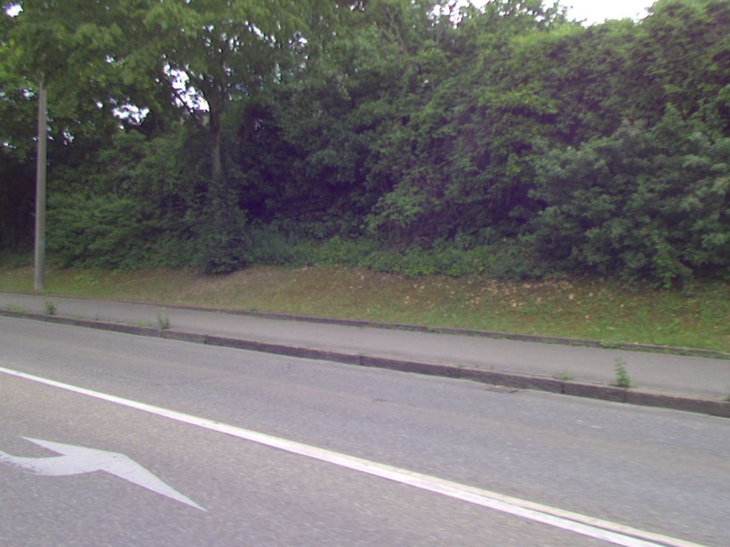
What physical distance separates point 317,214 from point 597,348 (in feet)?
34.6

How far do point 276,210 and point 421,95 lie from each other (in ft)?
18.7

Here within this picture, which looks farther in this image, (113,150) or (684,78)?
(113,150)

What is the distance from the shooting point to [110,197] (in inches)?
1082

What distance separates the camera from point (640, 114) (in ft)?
39.7

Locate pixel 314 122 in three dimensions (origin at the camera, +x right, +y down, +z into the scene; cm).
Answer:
(-131, -380, 1852)

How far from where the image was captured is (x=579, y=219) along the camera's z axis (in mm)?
12709

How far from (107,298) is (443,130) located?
1036cm

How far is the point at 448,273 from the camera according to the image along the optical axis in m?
14.9

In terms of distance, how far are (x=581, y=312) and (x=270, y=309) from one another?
6762 mm

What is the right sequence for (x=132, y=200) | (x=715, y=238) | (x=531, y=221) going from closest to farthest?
(x=715, y=238), (x=531, y=221), (x=132, y=200)

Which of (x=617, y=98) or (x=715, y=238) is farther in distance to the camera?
(x=617, y=98)

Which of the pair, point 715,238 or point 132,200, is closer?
point 715,238

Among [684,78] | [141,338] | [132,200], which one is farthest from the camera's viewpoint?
[132,200]

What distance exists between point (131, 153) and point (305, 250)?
10.3 meters

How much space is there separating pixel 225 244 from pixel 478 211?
23.7 ft

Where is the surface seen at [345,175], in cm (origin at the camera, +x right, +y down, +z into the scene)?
(-47, -236, 1775)

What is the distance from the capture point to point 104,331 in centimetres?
1438

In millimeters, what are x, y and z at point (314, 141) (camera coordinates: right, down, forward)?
(-1301, -3328, 18580)

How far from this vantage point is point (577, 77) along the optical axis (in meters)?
13.0

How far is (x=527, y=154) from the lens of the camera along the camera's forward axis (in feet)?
43.3

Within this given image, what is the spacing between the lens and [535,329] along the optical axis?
448 inches

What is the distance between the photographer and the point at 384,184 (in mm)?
17793
